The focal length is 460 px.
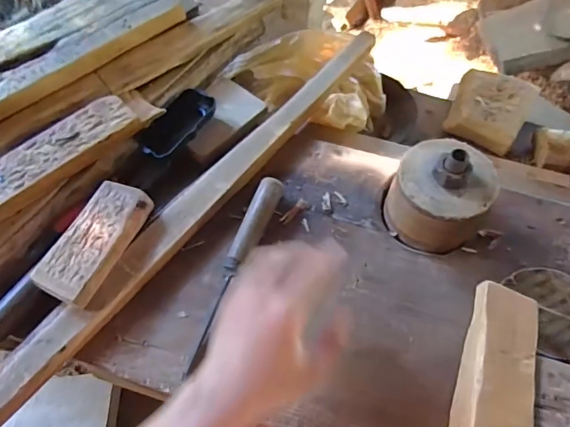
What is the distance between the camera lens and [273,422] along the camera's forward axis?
43.1cm

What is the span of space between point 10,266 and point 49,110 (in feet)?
0.620

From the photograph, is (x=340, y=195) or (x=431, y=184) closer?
(x=431, y=184)

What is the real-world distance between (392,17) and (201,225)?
1765mm

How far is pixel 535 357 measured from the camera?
426mm

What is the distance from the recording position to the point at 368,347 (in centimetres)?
47.0

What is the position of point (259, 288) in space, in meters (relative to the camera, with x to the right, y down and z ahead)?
(-0.021, 0.062, 0.374)

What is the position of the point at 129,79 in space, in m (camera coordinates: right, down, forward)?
(-0.197, -0.170, 0.567)

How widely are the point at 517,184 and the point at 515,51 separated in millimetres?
1102

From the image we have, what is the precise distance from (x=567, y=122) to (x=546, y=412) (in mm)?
1377

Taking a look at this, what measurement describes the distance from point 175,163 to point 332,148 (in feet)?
0.660

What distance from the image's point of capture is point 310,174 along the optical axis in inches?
22.60

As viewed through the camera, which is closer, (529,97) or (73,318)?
(73,318)

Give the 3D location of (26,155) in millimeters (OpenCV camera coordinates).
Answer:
(-291, -66, 494)

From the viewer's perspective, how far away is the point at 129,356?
1.511 ft

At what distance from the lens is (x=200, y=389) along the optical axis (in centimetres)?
35.5

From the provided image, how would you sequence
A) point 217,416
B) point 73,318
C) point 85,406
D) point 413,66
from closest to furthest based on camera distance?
point 217,416 < point 73,318 < point 85,406 < point 413,66

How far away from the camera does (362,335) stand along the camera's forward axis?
0.476 metres

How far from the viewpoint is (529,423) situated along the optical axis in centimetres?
39.6

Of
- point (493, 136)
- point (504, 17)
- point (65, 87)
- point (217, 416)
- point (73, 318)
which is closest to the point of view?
point (217, 416)

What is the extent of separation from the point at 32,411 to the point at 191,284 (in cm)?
83.4

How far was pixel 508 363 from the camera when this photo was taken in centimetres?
42.0
